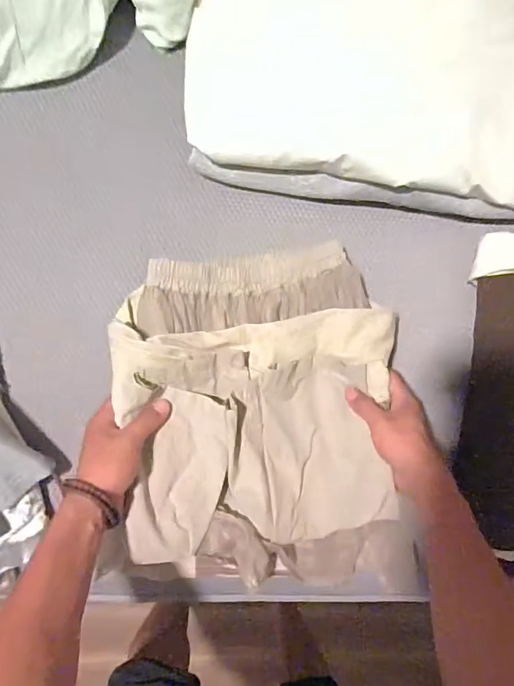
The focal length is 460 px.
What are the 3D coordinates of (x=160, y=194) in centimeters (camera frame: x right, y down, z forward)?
(-13.0, -20.0, 66.0)

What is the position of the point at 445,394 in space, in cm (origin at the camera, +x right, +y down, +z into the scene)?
(24.8, 6.9, 57.9)

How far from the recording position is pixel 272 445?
526mm

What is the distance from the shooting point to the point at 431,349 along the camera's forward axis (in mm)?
586

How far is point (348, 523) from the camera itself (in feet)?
1.750

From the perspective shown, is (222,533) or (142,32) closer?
(222,533)

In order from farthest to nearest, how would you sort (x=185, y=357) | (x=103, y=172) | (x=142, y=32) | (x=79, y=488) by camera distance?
(x=103, y=172), (x=142, y=32), (x=185, y=357), (x=79, y=488)

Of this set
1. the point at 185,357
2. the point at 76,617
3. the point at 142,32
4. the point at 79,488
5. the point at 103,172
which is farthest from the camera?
the point at 103,172

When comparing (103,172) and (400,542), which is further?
(103,172)

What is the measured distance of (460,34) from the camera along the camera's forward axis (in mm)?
510

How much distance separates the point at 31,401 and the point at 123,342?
0.178m

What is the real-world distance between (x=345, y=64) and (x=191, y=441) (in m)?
0.460

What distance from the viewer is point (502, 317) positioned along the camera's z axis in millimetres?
561

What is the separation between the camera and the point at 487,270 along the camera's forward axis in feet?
1.798

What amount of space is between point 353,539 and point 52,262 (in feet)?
1.774

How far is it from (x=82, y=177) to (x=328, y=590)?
633 mm

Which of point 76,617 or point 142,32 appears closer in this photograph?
point 76,617

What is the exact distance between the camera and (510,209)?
546mm

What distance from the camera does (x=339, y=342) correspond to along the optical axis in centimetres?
52.6

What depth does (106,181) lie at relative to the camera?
65.9 centimetres

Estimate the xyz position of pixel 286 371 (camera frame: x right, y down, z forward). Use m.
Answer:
(0.034, 0.034, 0.507)

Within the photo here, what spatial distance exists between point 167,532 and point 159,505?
0.107 feet

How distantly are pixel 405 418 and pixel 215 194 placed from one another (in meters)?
0.395
